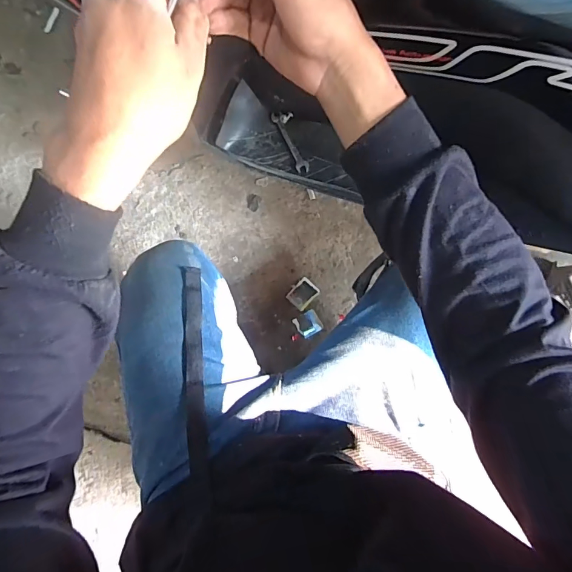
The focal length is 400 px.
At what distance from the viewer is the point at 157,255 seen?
23.97 inches

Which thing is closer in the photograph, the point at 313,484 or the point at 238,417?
the point at 313,484

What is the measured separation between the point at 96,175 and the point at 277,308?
2.055ft

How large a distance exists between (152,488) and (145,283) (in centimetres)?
27.3

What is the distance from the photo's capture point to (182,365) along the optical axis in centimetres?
54.1

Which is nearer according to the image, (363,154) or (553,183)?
(363,154)

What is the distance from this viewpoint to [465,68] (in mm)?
369

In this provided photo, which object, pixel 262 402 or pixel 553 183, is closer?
pixel 553 183

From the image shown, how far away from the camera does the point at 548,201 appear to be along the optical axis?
17.33 inches

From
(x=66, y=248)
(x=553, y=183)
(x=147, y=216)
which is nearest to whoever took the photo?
(x=66, y=248)

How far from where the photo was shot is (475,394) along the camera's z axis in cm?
32.0

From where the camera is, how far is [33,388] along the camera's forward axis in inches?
9.76

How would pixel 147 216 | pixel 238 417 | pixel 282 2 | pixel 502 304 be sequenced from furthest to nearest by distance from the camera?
pixel 147 216 → pixel 238 417 → pixel 502 304 → pixel 282 2

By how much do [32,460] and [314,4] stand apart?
0.339m

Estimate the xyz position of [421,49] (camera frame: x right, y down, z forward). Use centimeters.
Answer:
(12.5, -21.8, 37.3)

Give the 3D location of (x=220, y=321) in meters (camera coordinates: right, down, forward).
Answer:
(-0.097, 0.053, 0.603)

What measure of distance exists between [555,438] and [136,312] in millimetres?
491

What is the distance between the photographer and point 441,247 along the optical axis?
29.7cm

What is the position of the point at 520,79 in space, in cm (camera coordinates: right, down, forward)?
(20.9, -18.5, 36.1)

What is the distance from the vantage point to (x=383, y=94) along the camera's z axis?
278 mm

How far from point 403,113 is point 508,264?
0.428 ft

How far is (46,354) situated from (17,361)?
16 millimetres

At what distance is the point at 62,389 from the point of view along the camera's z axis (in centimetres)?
26.9
